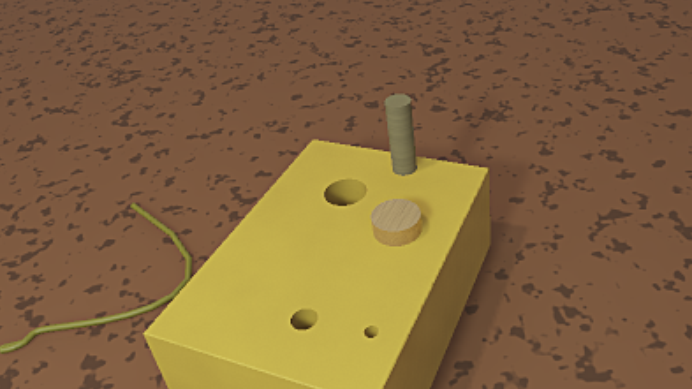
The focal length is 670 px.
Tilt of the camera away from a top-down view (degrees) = 52
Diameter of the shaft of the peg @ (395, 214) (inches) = 0.9
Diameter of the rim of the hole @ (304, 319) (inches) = 0.4
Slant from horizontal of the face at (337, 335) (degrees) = 0
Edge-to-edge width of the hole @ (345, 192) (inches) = 0.8
